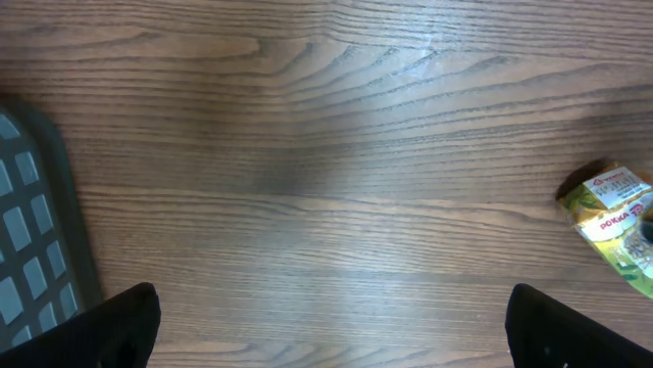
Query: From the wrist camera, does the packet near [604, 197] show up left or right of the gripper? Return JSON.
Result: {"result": "right"}
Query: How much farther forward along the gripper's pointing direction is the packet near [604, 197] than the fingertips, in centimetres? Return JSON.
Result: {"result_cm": 14.7}
